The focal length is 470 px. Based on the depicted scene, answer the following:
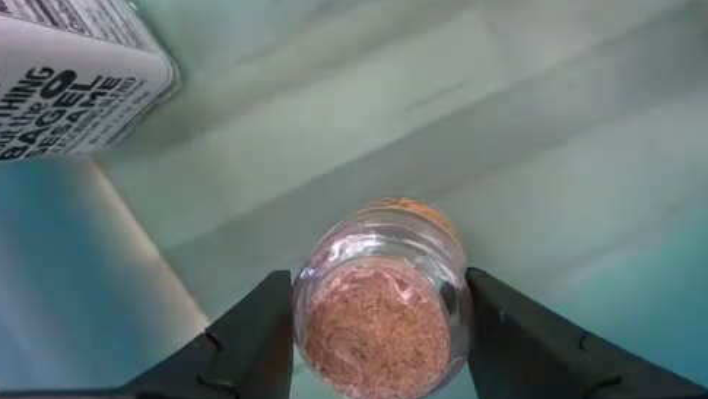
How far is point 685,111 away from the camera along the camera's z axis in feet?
0.430

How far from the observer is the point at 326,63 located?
0.144 meters

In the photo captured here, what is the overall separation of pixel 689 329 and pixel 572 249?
0.136ft

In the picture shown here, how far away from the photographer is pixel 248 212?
0.510ft

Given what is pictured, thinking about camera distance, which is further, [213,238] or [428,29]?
[213,238]

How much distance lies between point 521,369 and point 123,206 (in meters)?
0.139

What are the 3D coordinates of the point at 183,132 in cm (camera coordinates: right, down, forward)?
(-5.6, -2.2, 15.4)

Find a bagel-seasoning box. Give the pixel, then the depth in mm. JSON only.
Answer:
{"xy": [0, 57], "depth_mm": 82}

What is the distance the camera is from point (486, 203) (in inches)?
5.65

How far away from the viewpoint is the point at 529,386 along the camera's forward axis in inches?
2.96

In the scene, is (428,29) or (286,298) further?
(428,29)

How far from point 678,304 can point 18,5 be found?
181 mm

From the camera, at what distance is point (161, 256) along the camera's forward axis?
0.535 feet

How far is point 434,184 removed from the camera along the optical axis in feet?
0.475

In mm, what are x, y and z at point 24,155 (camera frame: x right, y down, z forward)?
(-83, -11, 115)

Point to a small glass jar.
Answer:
(381,307)

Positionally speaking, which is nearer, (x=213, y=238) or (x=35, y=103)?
(x=35, y=103)

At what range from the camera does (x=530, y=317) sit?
0.080 metres

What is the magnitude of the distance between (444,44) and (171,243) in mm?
110

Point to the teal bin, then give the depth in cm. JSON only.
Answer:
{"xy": [568, 132], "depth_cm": 13.7}
